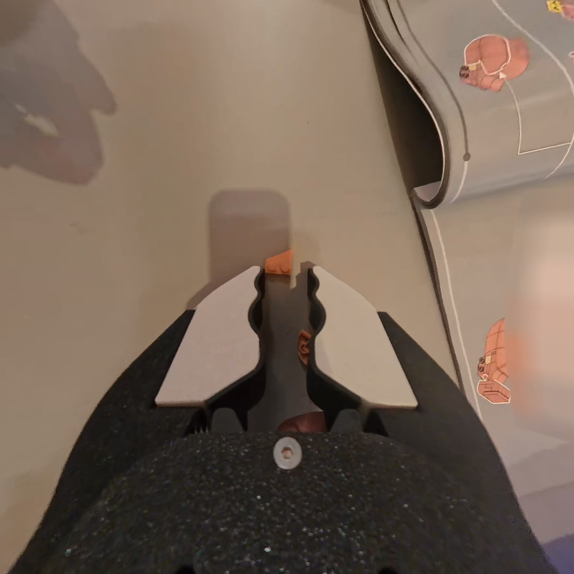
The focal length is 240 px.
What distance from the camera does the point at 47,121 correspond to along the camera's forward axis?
0.475 feet

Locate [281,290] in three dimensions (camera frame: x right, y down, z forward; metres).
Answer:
(-0.003, 0.002, 0.147)

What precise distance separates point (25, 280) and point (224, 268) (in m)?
0.121

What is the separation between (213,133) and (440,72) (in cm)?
12.3

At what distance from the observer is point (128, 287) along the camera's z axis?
0.147 meters

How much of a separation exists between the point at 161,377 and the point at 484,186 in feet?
0.530

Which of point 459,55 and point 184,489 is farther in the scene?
point 459,55

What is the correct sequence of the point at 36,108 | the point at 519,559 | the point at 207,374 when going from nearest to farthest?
1. the point at 519,559
2. the point at 207,374
3. the point at 36,108

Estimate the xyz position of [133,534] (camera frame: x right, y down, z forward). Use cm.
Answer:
(-2.5, 4.0, 3.9)

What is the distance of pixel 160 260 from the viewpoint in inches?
5.78

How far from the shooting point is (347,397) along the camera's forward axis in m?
0.065

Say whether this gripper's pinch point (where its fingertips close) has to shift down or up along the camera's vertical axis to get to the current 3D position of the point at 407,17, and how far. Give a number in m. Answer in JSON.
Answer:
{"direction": "up", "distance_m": 0.139}

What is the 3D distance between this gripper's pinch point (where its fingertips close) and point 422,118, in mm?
123

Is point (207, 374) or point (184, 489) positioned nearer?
point (184, 489)

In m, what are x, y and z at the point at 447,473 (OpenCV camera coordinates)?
(0.034, 0.039, 0.050)

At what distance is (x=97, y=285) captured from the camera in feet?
0.481

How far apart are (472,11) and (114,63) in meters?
0.205

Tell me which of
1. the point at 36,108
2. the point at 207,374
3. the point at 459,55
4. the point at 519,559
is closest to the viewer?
the point at 519,559

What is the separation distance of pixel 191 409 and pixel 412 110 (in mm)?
190

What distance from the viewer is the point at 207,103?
5.72 inches

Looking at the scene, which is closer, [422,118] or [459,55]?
[459,55]

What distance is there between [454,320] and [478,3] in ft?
0.574

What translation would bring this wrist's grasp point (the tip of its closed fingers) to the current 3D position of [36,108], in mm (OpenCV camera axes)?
(-150, -97, 1)

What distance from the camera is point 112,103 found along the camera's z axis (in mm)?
145

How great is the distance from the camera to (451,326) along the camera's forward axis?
0.144 m

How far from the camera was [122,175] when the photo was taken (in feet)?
0.478

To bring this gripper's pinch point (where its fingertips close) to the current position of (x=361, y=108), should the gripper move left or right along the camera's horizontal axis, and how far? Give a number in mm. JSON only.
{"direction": "right", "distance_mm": 45}
